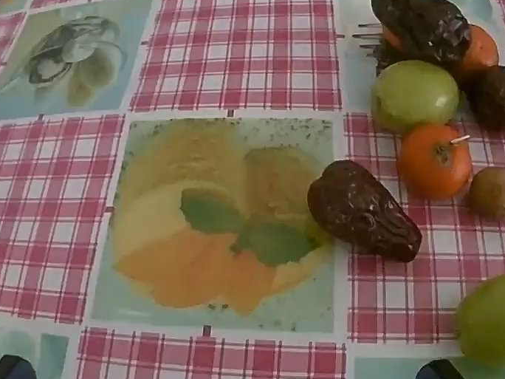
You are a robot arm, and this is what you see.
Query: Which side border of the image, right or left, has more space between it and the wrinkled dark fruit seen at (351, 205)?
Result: left
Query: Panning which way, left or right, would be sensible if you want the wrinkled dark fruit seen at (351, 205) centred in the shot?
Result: right
